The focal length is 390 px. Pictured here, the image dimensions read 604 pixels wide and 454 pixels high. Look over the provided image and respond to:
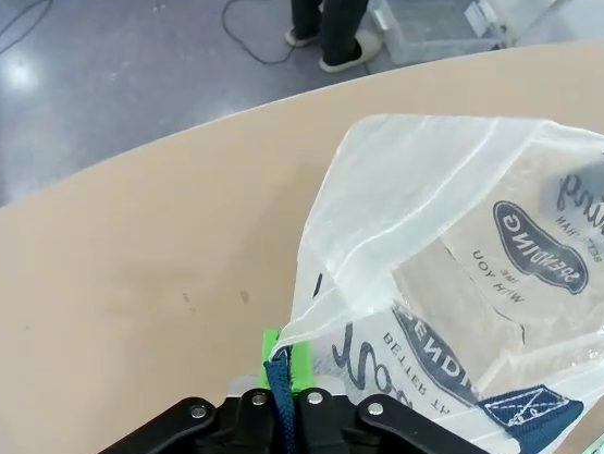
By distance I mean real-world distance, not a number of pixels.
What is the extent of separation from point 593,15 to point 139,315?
1.630 metres

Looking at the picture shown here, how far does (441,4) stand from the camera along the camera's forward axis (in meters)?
1.498

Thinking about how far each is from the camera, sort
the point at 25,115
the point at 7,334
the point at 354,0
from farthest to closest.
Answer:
the point at 25,115, the point at 354,0, the point at 7,334

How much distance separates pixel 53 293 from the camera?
1.182 feet

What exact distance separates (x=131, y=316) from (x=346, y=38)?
3.836 feet

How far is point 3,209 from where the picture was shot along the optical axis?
0.367 metres

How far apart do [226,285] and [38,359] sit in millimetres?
231

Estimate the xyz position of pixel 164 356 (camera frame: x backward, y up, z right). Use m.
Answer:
(-0.365, -0.129, -0.138)

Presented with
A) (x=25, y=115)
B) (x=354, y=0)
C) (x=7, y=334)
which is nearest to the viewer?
(x=7, y=334)

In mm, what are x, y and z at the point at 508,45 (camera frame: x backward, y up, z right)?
(-1482, 826, 932)

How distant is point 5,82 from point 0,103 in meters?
0.109

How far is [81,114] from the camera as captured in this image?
1306mm

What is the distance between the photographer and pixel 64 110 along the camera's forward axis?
4.282 feet

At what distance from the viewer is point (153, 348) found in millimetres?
365

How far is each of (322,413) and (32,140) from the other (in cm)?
164.1

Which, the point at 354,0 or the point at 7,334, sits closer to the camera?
the point at 7,334

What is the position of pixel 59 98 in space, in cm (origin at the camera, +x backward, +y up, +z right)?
(-131.2, 52.2, -96.4)

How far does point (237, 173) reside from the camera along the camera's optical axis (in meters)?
0.406

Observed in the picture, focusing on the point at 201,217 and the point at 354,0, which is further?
the point at 354,0

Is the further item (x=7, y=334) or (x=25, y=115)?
(x=25, y=115)

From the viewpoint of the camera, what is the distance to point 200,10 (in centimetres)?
142.5

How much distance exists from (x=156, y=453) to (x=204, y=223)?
325mm

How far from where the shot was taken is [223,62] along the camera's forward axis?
4.535 ft
